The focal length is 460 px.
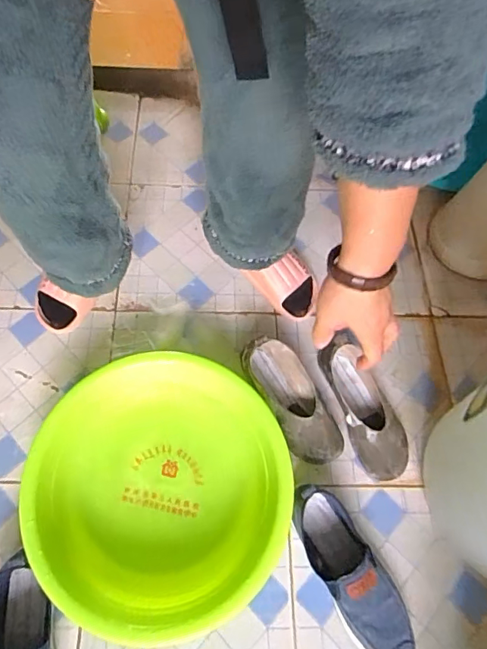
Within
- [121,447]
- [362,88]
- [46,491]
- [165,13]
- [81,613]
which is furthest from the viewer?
[165,13]

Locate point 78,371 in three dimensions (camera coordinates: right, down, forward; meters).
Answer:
(-0.287, 0.080, 0.801)

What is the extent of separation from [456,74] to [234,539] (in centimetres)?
65.3

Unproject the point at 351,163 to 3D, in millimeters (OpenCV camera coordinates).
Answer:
(80, -121, 344)

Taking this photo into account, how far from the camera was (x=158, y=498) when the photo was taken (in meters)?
0.731

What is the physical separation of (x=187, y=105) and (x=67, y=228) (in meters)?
0.624

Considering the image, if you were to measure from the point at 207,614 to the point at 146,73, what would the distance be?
107.5 centimetres

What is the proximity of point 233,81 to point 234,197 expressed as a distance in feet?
0.565

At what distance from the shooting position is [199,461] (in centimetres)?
75.5

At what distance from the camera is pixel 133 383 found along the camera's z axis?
74.6 centimetres

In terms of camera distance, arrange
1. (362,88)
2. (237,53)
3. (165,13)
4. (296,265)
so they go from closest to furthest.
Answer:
(362,88) → (237,53) → (296,265) → (165,13)

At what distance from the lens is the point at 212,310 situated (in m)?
0.874

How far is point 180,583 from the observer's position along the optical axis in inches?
26.57

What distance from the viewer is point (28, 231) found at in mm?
550

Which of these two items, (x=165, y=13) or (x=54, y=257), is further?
(x=165, y=13)

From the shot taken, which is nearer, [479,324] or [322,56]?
[322,56]

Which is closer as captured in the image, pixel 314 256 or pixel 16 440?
pixel 16 440

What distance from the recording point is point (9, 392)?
778 millimetres

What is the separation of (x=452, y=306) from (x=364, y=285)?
23.06 inches

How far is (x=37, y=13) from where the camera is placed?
404mm

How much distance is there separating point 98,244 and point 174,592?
19.68 inches

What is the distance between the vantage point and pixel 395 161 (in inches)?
13.03

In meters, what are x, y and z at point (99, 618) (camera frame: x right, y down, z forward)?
(-0.177, 0.356, 0.582)
